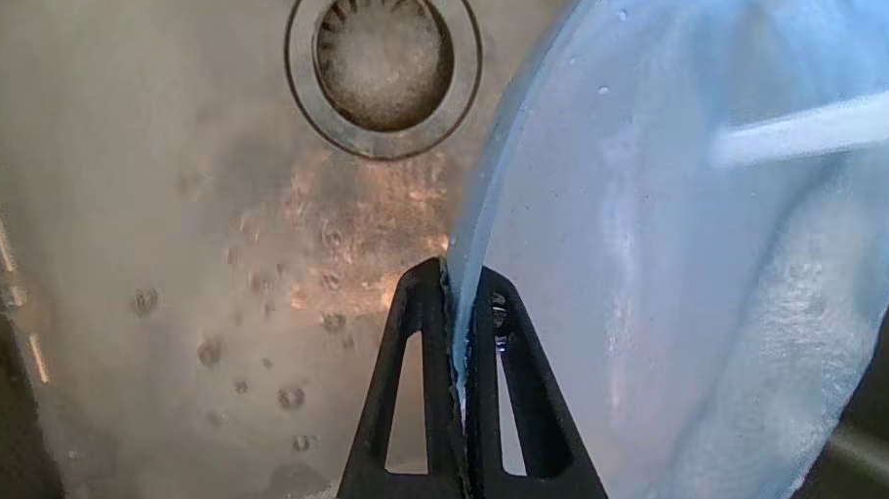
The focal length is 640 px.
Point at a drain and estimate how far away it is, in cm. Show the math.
Location: (382, 43)
Edge pixels: (286, 55), (479, 55)
Size in the image = 479 - 286 = 193 px
Actual size ≈ 11.6 cm
Depth = focal length × actual size / size in the image = 640 × 11.6 / 193 = 38.5 cm
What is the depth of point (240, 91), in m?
0.36
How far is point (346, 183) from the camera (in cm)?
38.6
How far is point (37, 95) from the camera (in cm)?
33.6
